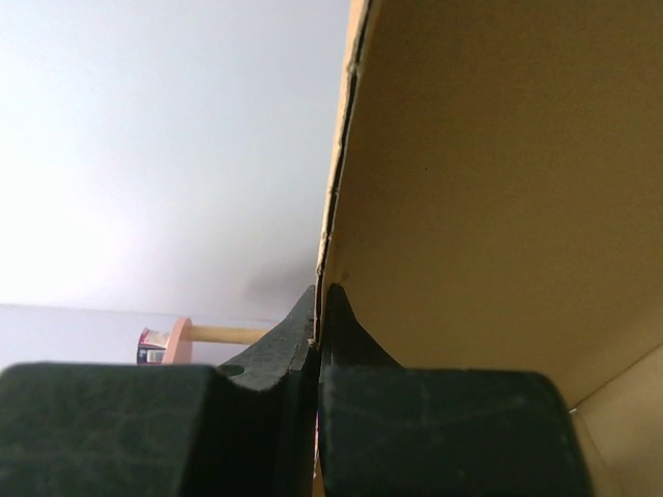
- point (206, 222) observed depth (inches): 27.6
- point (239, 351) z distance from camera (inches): 33.9
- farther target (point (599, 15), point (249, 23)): point (249, 23)
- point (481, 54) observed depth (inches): 4.5
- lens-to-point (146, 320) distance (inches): 35.0
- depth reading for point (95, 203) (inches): 25.6
